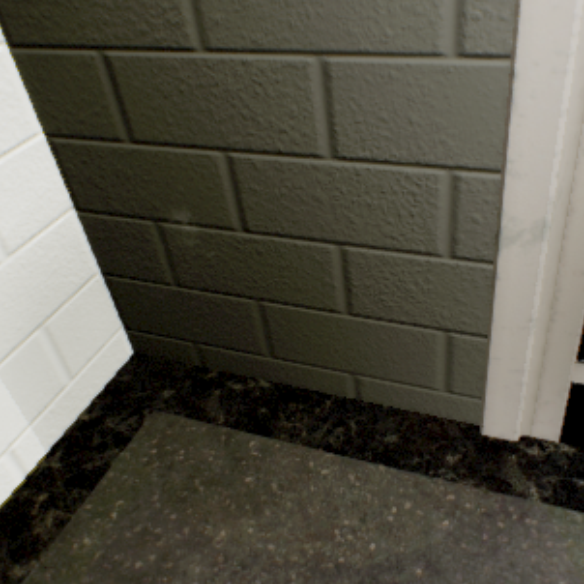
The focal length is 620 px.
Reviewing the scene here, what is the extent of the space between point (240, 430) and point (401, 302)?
47cm

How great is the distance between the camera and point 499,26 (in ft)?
2.64

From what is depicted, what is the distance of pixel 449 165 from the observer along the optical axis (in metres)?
0.95

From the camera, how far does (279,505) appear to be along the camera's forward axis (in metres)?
1.19

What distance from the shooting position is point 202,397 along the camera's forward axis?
1.45 meters

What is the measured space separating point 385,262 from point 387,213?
101 mm

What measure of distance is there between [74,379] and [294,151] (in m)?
0.76

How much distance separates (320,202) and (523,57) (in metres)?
0.42

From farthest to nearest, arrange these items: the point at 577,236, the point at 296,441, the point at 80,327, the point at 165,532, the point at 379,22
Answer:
the point at 80,327, the point at 296,441, the point at 165,532, the point at 577,236, the point at 379,22

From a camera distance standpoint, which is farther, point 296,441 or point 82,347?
point 82,347

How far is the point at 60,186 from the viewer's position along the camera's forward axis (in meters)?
1.33

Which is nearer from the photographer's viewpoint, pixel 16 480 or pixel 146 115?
pixel 146 115

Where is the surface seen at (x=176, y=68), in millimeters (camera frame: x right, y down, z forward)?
(-183, -364, 1053)

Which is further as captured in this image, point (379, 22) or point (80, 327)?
point (80, 327)

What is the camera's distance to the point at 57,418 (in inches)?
55.3

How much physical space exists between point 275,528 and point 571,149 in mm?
836

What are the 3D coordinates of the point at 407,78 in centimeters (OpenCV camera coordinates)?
(17, -31, 90)

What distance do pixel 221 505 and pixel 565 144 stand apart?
2.92ft

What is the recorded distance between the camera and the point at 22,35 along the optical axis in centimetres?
115

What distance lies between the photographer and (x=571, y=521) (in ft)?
3.48

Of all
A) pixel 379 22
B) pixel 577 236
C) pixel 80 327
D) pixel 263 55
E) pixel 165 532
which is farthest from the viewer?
pixel 80 327

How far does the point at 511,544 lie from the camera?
3.43 ft

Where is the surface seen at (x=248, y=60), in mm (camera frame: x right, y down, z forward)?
(-62, -357, 989)
